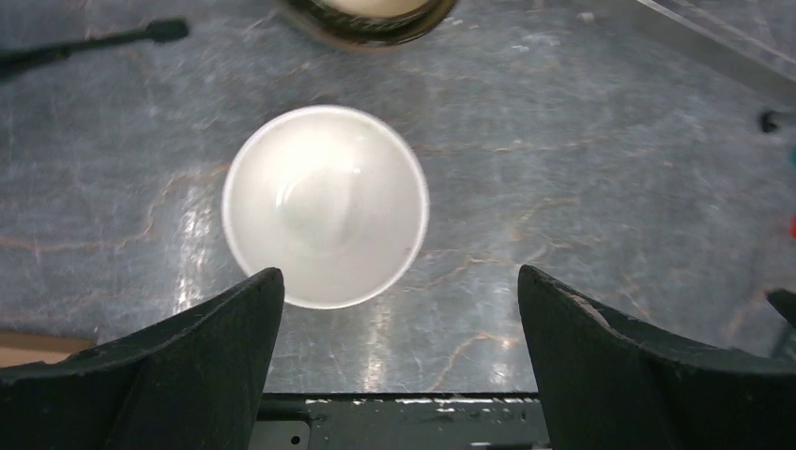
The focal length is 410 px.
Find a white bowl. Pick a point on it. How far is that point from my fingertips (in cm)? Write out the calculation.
Where the fingertips would meet: at (399, 277), depth ≈ 14.9 cm
White bowl: at (324, 203), depth ≈ 28.3 cm
Ahead = object depth - fingertip depth = 28.3 - 14.9 = 13.4 cm
Right of the fingertips ≈ -5.4 cm
Down from the fingertips ≈ -3.4 cm
Total distance = √(ahead² + right² + down²) = √(13.4² + (-5.4)² + (-3.4)²) = 14.8 cm
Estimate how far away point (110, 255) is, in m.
0.249
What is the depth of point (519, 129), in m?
0.332
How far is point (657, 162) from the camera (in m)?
0.382
